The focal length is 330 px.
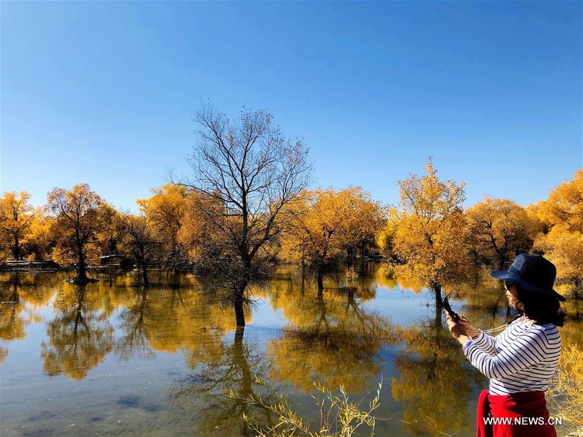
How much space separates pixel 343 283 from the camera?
31.5 m

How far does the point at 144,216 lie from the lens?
4375cm

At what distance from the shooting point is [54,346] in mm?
13078

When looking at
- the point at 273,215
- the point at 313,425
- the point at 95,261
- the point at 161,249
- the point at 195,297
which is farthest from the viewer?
the point at 95,261

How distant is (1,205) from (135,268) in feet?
62.2

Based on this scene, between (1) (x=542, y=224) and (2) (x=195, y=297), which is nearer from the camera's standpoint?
(2) (x=195, y=297)

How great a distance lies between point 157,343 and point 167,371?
311 cm

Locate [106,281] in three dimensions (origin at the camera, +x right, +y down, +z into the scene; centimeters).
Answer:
(-1793, 611, 3206)

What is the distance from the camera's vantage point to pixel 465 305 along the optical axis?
21.0 m

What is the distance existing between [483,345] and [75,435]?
27.9ft

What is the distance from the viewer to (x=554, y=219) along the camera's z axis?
26719 millimetres

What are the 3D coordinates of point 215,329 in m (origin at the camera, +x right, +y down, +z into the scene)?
(-3.54, 5.20, 15.49)

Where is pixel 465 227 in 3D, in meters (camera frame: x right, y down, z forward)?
(9.84, 0.53, 18.70)

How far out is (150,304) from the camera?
69.9 ft

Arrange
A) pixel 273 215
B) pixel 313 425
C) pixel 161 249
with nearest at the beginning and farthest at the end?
pixel 313 425, pixel 273 215, pixel 161 249

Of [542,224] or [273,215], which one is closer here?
[273,215]

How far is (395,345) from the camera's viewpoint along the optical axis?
13.5m

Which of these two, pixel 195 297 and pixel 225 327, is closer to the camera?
pixel 225 327

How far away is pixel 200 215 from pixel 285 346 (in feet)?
21.7

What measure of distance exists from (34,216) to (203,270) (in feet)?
137

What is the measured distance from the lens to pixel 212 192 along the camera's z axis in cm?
1497

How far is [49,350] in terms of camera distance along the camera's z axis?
12648 mm

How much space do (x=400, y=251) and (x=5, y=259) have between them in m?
49.5
